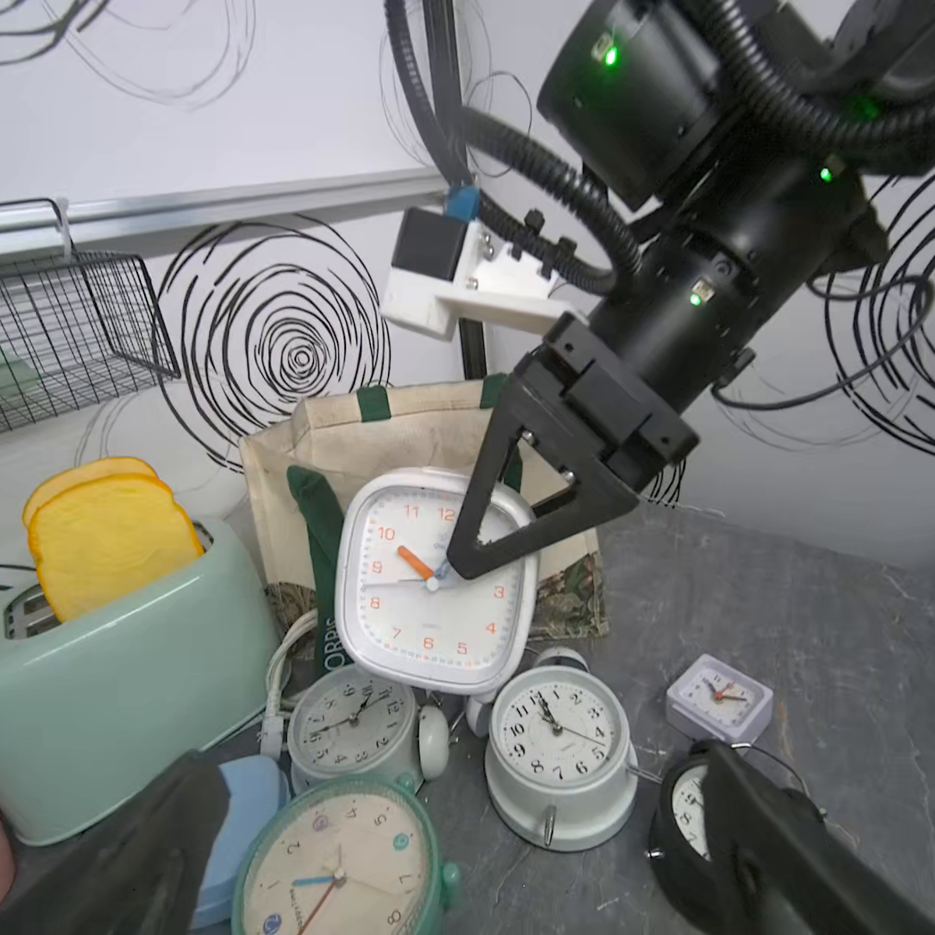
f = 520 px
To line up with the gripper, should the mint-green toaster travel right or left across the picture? right
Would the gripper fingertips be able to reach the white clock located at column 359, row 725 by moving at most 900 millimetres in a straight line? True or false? true
